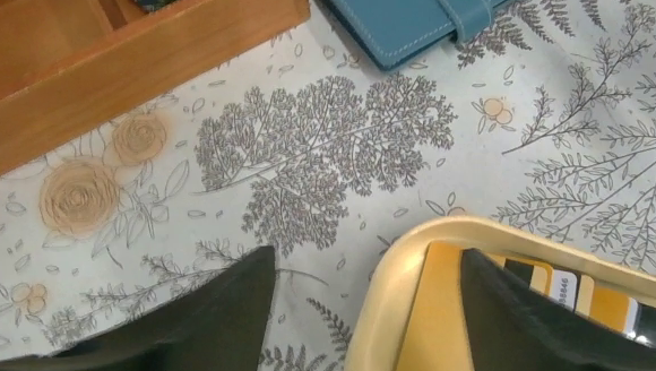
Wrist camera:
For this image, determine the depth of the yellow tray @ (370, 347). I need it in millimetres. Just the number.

214

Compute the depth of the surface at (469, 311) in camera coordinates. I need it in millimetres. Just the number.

124

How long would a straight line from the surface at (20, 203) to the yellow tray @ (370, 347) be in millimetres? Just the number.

185

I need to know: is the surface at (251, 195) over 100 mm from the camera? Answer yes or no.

Yes

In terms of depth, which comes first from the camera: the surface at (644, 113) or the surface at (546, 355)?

surface at (546, 355)

